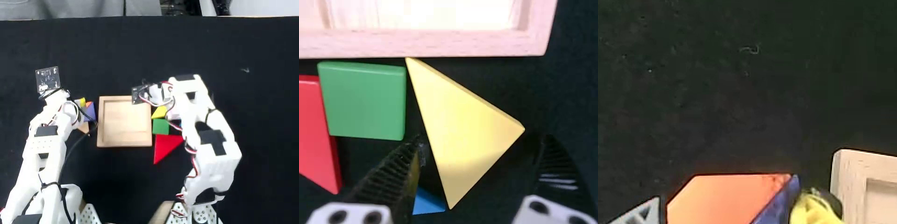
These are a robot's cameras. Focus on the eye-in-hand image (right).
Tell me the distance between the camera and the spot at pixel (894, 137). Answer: approx. 0.192 meters
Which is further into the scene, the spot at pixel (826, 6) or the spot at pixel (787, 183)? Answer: the spot at pixel (826, 6)
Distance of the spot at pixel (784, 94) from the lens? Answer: approx. 0.190 meters
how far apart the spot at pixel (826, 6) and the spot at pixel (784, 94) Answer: approx. 0.042 meters
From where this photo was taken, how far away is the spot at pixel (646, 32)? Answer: approx. 0.189 meters
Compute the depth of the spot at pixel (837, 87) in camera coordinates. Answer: approx. 0.194 meters
